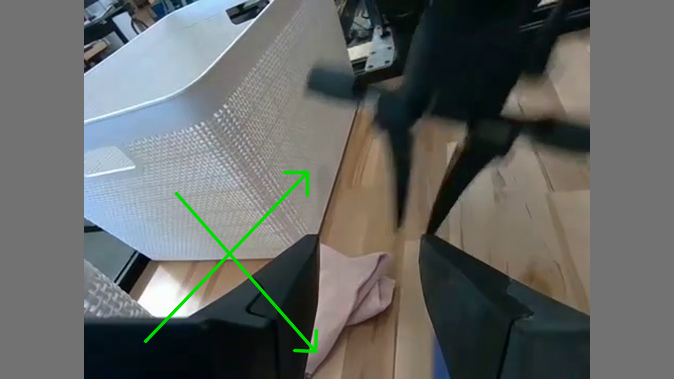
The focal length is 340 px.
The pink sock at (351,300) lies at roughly 30 centimetres from the camera.
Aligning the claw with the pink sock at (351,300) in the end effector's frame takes 0 centimetres to the left and 13 centimetres down.
